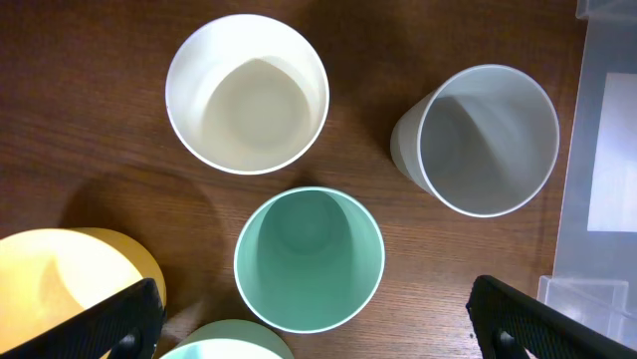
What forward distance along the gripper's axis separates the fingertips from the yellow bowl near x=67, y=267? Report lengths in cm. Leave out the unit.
11.4

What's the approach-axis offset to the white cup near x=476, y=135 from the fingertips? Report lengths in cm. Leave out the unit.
14.9

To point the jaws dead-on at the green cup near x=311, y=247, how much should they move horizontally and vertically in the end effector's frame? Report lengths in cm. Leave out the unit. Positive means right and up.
-0.6, -8.3

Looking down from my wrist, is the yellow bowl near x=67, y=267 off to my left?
yep

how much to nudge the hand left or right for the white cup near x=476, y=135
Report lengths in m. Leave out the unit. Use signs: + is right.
0.112

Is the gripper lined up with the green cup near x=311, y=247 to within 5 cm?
nope

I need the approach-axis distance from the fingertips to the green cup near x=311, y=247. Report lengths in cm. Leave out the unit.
12.9

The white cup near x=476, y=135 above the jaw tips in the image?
yep

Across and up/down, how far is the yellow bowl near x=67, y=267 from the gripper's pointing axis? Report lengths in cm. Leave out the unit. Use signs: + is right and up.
-18.7, -9.1

